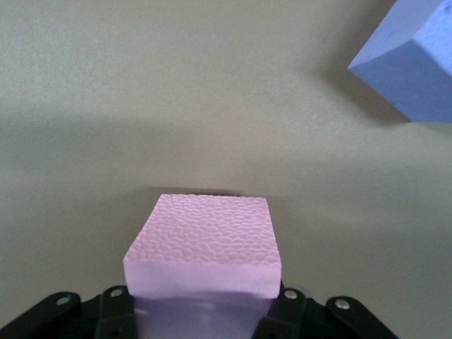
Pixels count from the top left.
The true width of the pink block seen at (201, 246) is 2.4in.
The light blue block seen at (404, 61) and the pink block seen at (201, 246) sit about 5.0in from each other.
